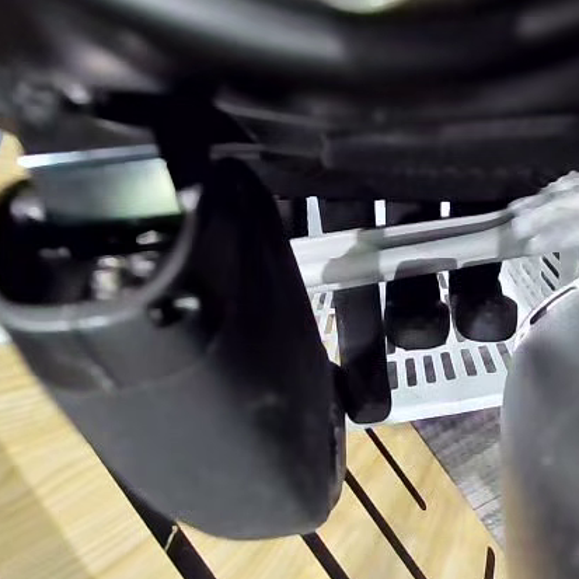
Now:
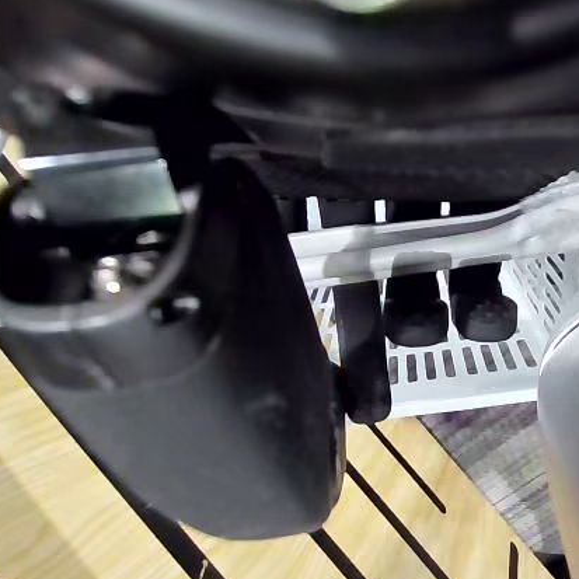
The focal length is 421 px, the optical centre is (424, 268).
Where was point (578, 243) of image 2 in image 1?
moved
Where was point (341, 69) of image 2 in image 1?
on the gripper
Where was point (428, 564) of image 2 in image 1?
[405, 561]
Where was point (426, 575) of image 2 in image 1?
[403, 572]
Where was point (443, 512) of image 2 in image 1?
[424, 510]
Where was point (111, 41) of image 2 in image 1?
on the gripper
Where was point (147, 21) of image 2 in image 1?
on the gripper
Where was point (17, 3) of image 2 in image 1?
on the gripper
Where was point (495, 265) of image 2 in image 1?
on the gripper
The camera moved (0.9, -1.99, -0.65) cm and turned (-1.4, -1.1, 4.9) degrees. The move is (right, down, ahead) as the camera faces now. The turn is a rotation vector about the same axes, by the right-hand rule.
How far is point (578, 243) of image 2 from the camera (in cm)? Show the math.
In image 1: it moved, so can't triangulate
Estimated depth ≈ 8.8 cm
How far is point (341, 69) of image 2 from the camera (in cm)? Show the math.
In image 1: it moves with the camera, so can't triangulate
Estimated depth ≈ 4.6 cm
